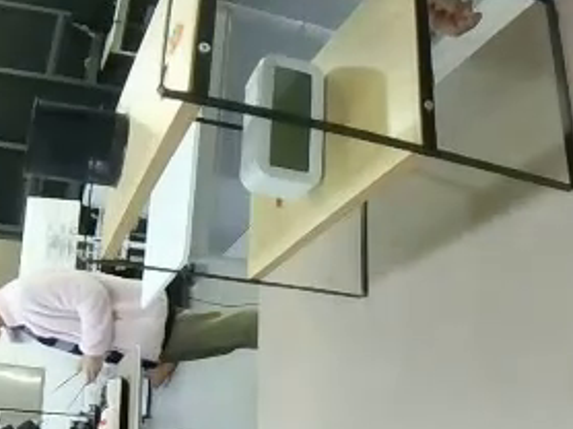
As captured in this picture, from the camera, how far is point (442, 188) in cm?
82.1

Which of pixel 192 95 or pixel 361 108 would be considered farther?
pixel 361 108

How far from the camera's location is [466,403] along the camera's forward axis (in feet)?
2.326

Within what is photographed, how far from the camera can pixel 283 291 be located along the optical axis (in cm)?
122.7

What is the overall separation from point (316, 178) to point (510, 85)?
22.1 centimetres

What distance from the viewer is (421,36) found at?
590mm

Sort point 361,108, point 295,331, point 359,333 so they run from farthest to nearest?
point 295,331 > point 359,333 > point 361,108

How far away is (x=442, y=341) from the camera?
770 mm

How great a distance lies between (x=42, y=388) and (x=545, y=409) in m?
6.030

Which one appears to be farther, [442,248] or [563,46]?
[442,248]

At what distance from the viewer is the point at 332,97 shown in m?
0.741

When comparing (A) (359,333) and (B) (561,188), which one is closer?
(B) (561,188)

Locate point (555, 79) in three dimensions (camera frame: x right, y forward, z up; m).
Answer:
(0.249, 0.660, 0.131)

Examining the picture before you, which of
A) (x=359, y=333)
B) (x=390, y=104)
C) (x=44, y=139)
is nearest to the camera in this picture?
(x=390, y=104)

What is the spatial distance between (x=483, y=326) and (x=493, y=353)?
34mm

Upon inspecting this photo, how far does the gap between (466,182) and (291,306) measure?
1.604 ft

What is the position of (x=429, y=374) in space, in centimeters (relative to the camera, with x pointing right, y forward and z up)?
(15.5, 78.2, -17.3)

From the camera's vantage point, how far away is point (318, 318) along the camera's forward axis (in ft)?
3.542

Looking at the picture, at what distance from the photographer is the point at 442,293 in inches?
30.91

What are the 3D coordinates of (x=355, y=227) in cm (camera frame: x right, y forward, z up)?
(9.3, 100.8, -1.8)

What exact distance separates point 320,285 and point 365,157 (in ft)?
1.540

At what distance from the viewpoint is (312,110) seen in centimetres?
73.2

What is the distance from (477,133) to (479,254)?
13.4 cm
